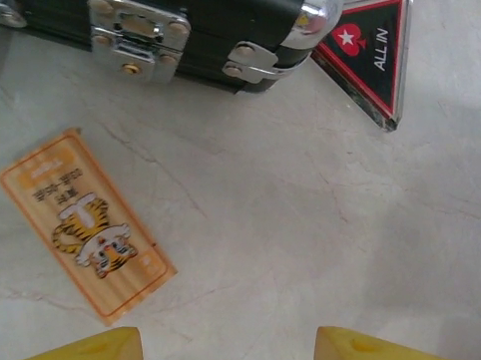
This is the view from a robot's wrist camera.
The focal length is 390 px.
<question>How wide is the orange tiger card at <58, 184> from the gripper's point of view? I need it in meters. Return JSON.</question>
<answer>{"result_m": 0.028}</answer>
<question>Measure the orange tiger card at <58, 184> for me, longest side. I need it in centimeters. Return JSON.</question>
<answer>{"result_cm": 5.9}</answer>
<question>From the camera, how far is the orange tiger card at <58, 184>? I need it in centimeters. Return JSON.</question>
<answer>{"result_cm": 12.5}</answer>
